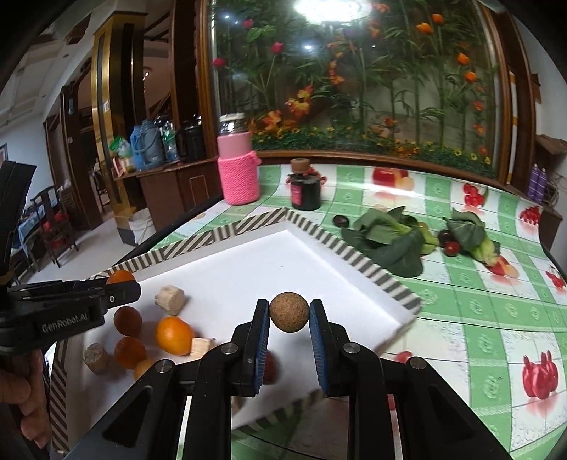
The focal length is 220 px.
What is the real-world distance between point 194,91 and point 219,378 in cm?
167.9

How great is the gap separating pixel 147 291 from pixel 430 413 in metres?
0.283

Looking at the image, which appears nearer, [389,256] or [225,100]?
[389,256]

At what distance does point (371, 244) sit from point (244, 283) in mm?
163

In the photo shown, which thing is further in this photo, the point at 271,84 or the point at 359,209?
the point at 271,84

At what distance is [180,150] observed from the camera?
3.929ft

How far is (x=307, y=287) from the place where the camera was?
0.739ft

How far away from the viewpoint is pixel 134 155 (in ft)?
3.908

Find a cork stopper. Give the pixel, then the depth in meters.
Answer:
(300, 166), 0.361 meters

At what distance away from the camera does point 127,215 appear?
1.634 meters

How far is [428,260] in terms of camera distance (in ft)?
0.818

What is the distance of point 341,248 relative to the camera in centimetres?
22.8

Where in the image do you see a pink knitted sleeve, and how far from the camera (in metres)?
[238,173], 0.399 metres

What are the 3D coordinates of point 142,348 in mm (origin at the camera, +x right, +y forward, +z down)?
(-126, 150, 85)

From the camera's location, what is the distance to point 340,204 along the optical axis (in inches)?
16.38

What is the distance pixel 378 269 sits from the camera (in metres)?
0.186

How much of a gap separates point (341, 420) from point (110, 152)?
2143 millimetres

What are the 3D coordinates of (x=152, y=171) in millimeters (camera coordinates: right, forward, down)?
(-878, 1191, -537)

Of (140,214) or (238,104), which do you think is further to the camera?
(140,214)
